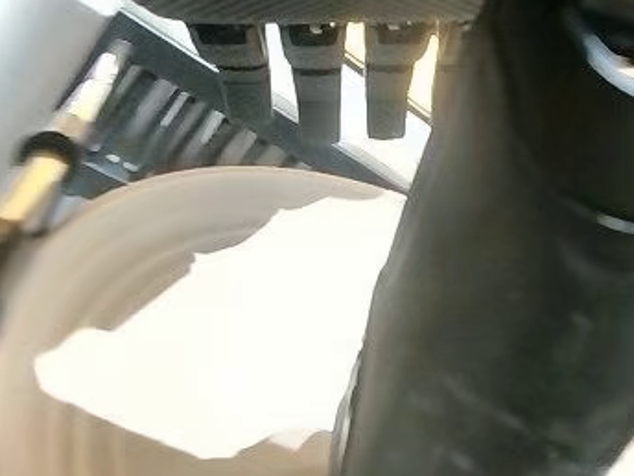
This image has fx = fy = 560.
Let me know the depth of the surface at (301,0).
Maybe 70 mm.

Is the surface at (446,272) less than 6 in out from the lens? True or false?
true

